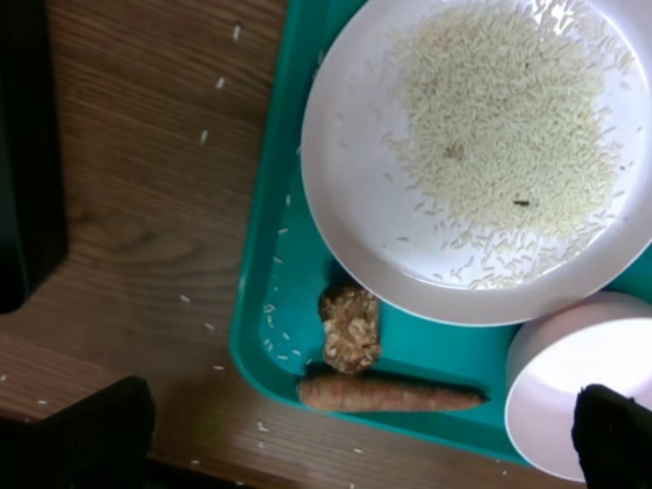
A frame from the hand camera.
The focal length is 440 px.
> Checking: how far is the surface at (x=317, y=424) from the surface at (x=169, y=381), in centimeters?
Just about 11.3 cm.
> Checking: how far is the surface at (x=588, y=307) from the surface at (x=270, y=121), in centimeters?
Just about 19.5 cm.
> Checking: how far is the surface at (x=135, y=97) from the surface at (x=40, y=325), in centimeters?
Just about 18.6 cm.
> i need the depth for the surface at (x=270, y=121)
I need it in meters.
I'd say 0.225 m.
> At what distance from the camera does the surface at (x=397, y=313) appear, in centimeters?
Estimated at 27.6 cm.
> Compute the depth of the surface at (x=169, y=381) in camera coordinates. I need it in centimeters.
About 33.3 cm.
